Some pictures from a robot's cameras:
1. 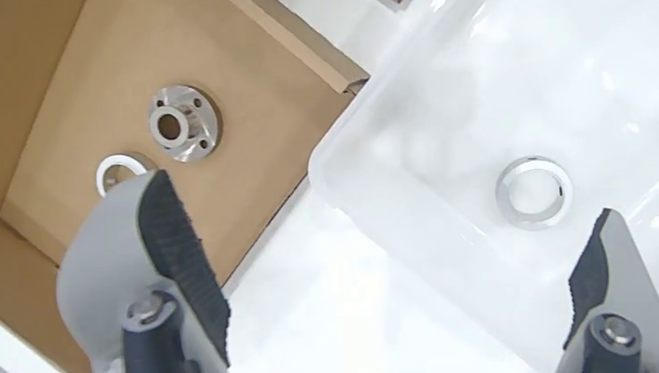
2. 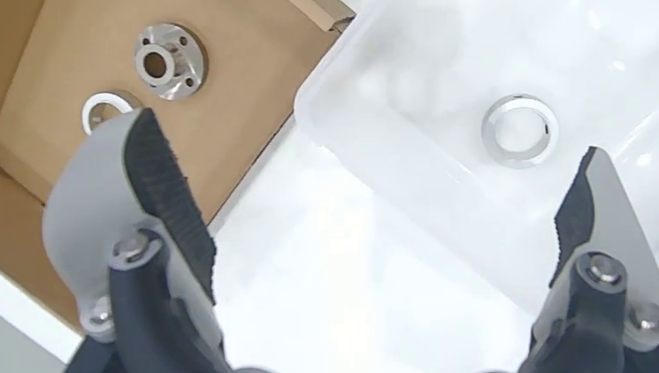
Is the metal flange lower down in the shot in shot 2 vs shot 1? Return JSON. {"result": "no"}
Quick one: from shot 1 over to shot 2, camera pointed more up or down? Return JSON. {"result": "down"}
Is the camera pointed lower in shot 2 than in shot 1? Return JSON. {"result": "yes"}
